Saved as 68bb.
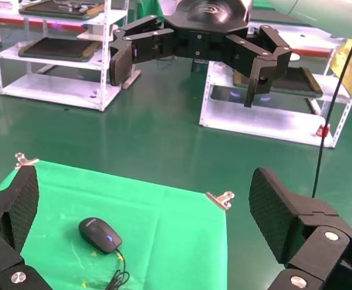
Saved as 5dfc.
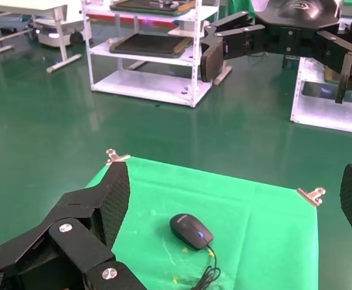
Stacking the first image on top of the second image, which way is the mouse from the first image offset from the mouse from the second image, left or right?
left

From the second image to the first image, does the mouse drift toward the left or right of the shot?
left

